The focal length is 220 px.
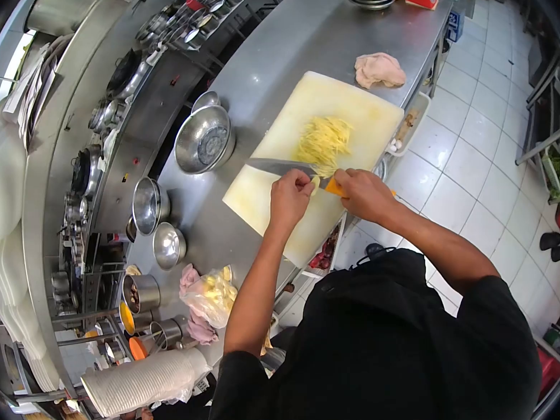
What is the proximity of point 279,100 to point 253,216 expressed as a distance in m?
0.37

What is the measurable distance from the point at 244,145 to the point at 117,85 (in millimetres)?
1650

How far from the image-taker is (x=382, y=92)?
18.95 inches

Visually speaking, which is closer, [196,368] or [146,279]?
[196,368]

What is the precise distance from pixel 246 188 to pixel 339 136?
277 mm

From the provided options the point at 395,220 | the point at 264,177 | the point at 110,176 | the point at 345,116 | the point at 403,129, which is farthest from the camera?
the point at 110,176

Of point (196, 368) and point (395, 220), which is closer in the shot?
point (395, 220)

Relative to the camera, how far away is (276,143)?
577 millimetres

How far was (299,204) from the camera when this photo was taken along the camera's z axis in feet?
1.34

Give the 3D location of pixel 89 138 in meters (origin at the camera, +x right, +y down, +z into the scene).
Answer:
(-2.290, -0.878, 1.809)

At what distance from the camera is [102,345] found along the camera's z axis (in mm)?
939

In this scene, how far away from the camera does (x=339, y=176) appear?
0.39m

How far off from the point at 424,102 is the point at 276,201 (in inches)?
44.70

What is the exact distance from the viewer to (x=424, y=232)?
11.94 inches

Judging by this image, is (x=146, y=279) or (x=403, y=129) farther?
(x=403, y=129)

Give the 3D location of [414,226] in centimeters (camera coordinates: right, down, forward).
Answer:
(22.1, 2.7, 31.4)

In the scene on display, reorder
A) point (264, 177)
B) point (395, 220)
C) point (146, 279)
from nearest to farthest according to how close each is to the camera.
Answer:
point (395, 220) → point (264, 177) → point (146, 279)

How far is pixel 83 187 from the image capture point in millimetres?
1400

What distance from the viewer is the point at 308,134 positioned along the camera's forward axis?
1.718 ft

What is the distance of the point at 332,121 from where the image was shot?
494 mm

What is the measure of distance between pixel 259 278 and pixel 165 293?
63.5cm

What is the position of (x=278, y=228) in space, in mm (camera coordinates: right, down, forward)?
(-3, 33, 394)

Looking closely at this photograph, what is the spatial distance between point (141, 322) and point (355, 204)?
1156 millimetres
